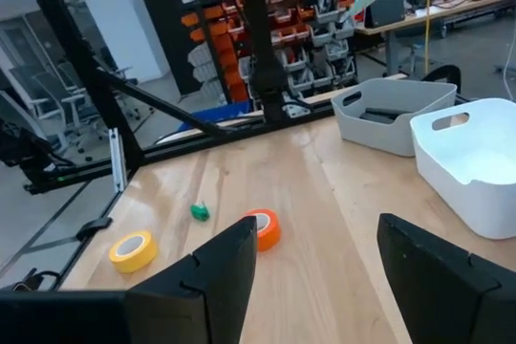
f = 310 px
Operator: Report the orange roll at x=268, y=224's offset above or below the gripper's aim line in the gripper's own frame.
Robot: Move the gripper 15.4 cm down.
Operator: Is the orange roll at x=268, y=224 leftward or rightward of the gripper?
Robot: It's left for the orange roll at x=268, y=224.
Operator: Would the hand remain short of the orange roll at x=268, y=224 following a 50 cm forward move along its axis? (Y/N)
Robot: N
